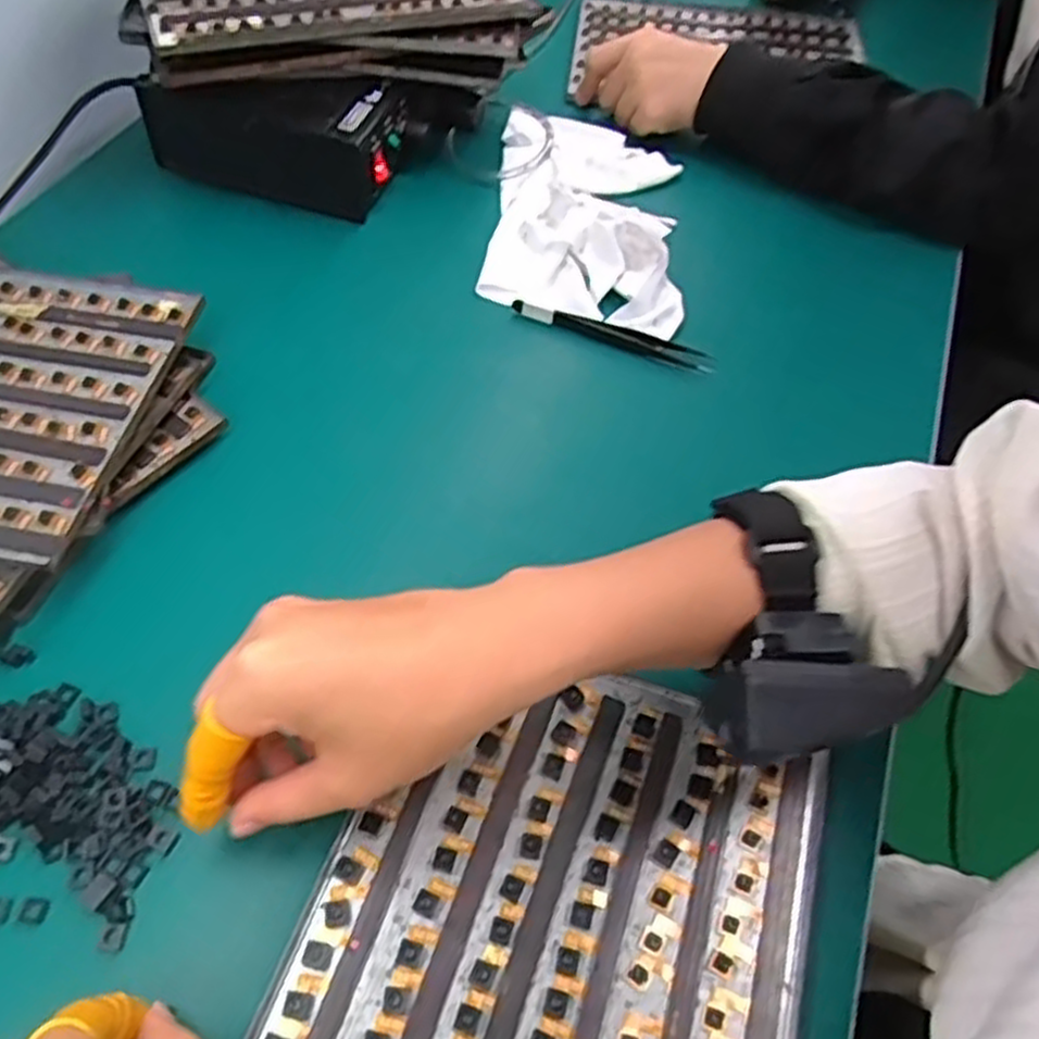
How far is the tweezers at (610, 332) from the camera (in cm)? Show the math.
Opposite edges: (511, 304), (709, 365)
Real size parallel to the image plane ≈ 12.7 cm
Size in pixels = √((709 − 511)² + (365 − 304)²) = 207 px
Focal length ≈ 830 px
Depth = focal length × real size / size in pixels = 830 × 12.7 / 207 = 50.9 cm
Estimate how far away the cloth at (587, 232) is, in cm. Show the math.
Opposite edges: (478, 274), (684, 318)
Real size parallel to the image plane ≈ 14.4 cm
Size in pixels = √((684 − 478)² + (318 − 274)²) = 211 px
Depth = focal length × real size / size in pixels = 830 × 14.4 / 211 = 56.6 cm
